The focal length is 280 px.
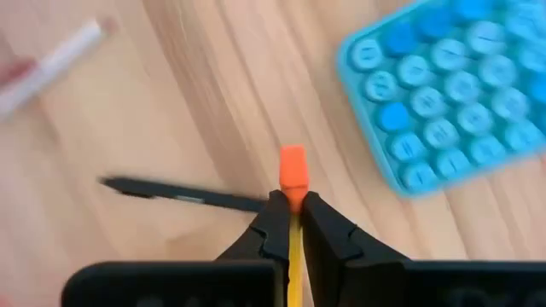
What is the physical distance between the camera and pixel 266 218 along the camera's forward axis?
0.079m

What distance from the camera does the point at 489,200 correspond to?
0.614 ft

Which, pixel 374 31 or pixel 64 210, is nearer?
pixel 374 31

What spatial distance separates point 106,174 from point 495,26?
0.282 metres

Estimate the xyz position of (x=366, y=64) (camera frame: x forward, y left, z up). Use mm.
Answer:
(162, -57, 54)

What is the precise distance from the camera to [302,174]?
0.101m

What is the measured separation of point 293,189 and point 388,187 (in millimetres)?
122

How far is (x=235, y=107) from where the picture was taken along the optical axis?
0.202 m

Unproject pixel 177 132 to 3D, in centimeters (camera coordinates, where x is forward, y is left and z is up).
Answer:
(21.1, 7.1, 1.8)

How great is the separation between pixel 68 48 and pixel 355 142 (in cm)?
23.0

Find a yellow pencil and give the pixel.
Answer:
[293,223]

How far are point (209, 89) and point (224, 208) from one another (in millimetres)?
91

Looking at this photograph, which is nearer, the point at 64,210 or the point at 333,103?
the point at 333,103

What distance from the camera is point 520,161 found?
18.1cm

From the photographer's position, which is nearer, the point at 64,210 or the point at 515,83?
the point at 515,83

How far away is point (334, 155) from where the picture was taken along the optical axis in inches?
7.76

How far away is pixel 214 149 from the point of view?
8.21 inches

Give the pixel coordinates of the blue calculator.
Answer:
[444,94]

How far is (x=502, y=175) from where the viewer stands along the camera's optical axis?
0.603 feet
